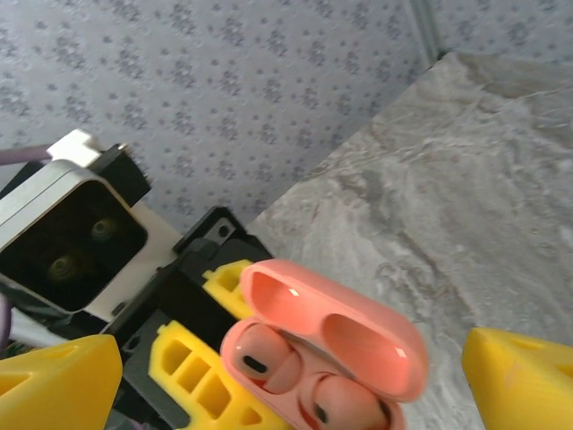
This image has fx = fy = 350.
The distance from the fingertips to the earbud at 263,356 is 10 mm.
